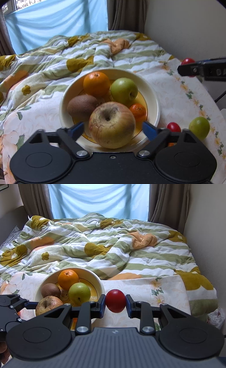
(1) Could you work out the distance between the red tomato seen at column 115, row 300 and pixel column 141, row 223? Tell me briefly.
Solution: Just about 42.4 in.
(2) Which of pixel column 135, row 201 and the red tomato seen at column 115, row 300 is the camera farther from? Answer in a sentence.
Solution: Pixel column 135, row 201 is farther.
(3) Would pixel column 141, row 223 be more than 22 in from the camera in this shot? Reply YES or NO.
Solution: YES
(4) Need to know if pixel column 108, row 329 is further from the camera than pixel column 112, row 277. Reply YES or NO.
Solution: NO
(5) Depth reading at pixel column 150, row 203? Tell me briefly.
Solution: Roughly 39.5 in.
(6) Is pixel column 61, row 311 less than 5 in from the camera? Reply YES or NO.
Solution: YES
